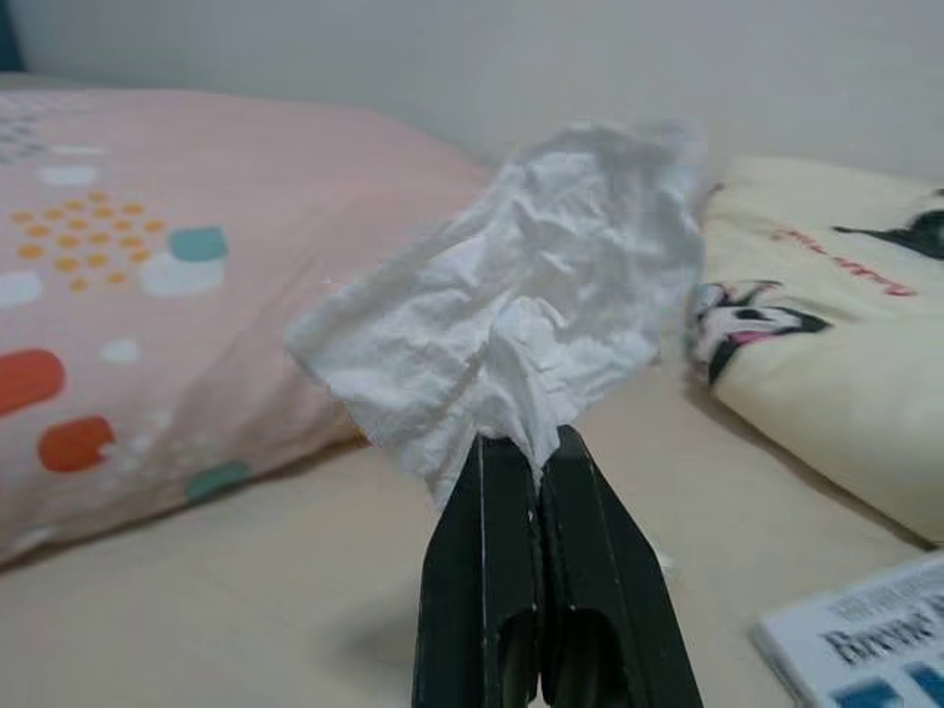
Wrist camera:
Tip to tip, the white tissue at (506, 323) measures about 73 millimetres.
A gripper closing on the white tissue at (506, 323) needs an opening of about 44 millimetres.
